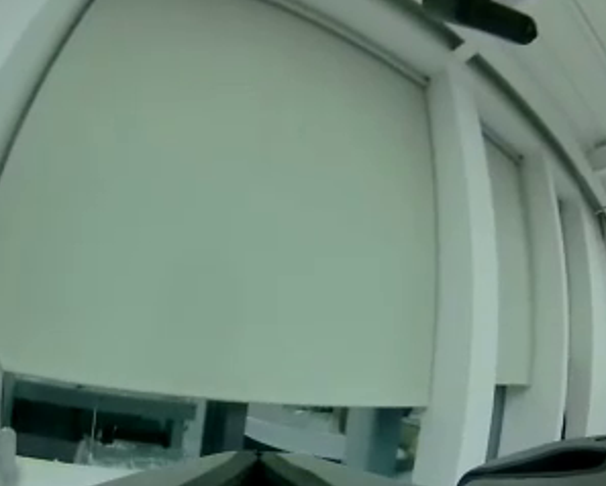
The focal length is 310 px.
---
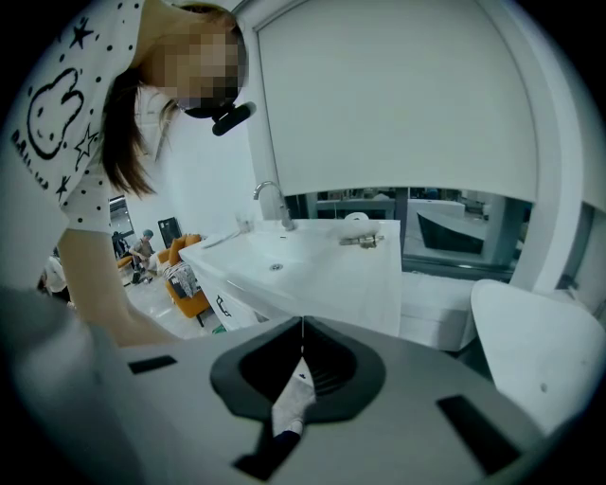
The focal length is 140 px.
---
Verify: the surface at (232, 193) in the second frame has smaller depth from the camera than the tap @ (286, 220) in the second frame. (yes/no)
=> no
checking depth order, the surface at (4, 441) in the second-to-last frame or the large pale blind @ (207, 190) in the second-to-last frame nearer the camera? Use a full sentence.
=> Looking at the surface at (4, 441) in the second-to-last frame and the large pale blind @ (207, 190) in the second-to-last frame, the camera sits closer to the surface at (4, 441) in the second-to-last frame.
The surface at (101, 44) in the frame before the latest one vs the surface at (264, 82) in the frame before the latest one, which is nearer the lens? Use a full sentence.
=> In the depth comparison of the surface at (101, 44) in the frame before the latest one and the surface at (264, 82) in the frame before the latest one, the closer one is the surface at (101, 44) in the frame before the latest one.
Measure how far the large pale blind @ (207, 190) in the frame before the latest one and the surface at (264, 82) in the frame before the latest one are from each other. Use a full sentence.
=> The estimated distance from the surface at (264, 82) in the frame before the latest one to the large pale blind @ (207, 190) in the frame before the latest one is 18.5 inches.
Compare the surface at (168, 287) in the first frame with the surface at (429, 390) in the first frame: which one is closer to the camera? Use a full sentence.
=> Looking at the surface at (168, 287) in the first frame and the surface at (429, 390) in the first frame, what sits nearer the lens is the surface at (168, 287) in the first frame.
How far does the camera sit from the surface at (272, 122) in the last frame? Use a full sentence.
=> The distance between the lens and the surface at (272, 122) in the last frame is 29.3 inches.
